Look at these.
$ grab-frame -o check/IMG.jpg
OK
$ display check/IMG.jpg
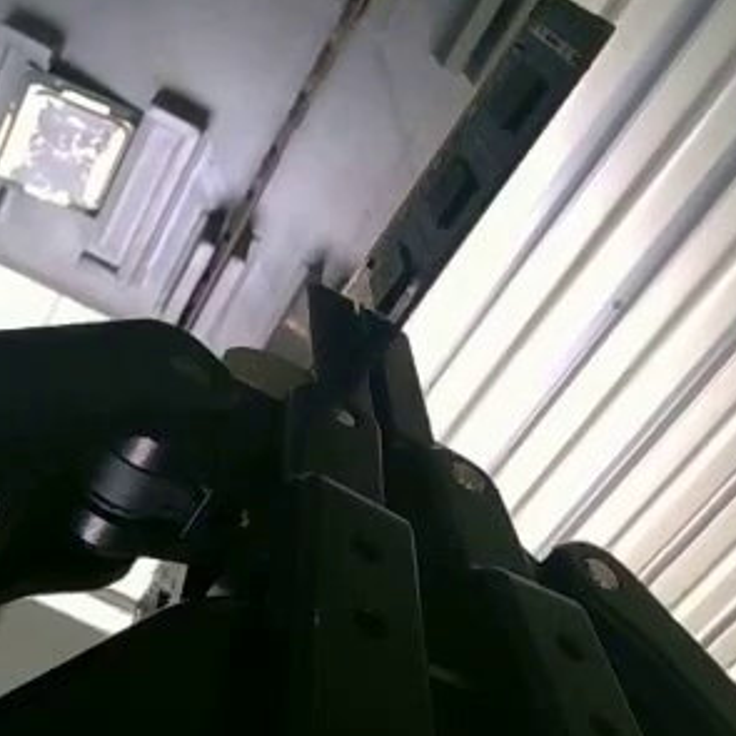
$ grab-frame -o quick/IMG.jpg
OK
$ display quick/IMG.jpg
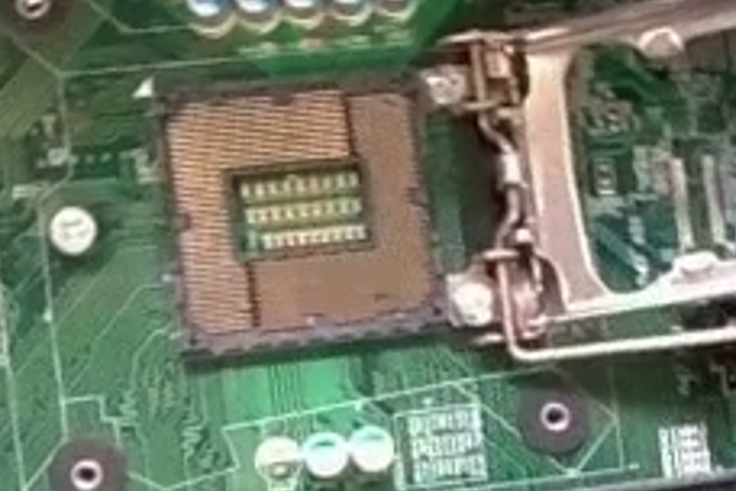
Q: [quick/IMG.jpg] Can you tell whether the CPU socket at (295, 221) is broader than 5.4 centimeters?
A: no
